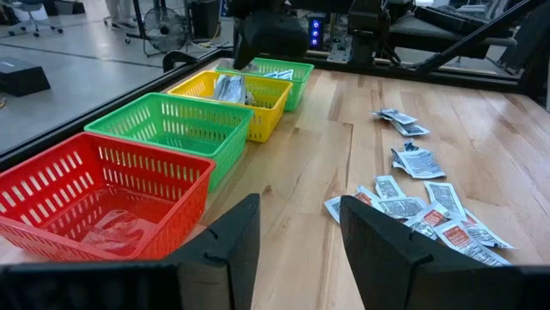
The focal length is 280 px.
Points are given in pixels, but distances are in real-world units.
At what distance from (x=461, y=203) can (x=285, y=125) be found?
0.875 ft

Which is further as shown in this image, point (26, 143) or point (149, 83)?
point (149, 83)

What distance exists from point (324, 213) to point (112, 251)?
8.12 inches

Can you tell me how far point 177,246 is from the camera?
0.247 m

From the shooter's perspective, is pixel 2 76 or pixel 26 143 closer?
pixel 26 143

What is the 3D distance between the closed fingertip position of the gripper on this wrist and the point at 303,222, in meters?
0.184

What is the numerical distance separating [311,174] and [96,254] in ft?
0.788

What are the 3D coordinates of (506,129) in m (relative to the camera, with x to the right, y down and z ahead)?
(0.413, -0.051, 0.496)

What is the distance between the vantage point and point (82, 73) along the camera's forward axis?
2896 mm

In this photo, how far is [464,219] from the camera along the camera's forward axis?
0.965 feet

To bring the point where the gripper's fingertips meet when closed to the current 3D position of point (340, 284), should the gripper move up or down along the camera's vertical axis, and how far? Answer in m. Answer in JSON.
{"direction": "down", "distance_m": 0.086}

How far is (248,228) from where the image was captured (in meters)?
0.078

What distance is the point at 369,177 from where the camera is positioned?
13.95 inches

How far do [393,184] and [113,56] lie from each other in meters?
3.934

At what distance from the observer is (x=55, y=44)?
12.166 feet

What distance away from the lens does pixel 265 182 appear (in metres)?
0.338

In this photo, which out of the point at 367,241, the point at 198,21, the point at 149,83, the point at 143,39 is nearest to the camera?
the point at 367,241

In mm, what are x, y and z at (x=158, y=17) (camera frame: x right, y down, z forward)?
(-1575, -1858, 3651)

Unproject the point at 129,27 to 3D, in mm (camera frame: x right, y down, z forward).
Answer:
(-2459, -2157, 4570)

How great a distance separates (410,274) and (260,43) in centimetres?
25.5

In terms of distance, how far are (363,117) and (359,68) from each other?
290 millimetres

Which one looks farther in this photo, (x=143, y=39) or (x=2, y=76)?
(x=143, y=39)

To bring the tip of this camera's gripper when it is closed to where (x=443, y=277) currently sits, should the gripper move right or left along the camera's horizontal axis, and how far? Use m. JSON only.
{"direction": "right", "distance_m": 0.021}

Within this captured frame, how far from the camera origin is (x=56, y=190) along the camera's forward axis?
10.52 inches

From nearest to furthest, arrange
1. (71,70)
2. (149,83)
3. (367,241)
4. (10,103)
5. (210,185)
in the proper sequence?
(367,241), (210,185), (149,83), (10,103), (71,70)

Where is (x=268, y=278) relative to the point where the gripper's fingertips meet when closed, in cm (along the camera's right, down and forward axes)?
(-1.8, 8.2, 12.4)

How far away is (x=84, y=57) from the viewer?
3.336 m
